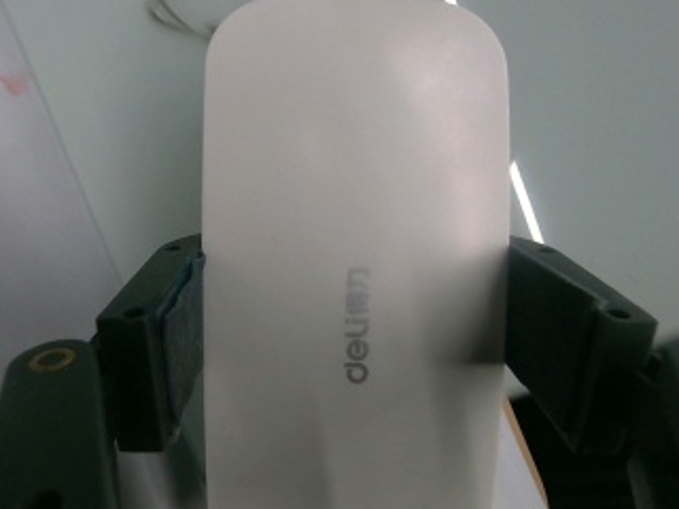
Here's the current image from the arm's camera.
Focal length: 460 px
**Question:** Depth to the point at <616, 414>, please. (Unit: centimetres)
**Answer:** Somewhere near 7.5 cm.

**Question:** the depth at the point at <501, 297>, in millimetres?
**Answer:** The depth is 92 mm.

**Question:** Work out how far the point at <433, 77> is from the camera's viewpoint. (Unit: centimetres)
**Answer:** Depth: 8.9 cm.

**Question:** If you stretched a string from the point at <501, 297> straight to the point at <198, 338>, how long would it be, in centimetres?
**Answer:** ~6.0 cm

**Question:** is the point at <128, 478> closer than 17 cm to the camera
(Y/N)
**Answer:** Y

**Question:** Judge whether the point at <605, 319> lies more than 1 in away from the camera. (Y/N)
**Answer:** Y

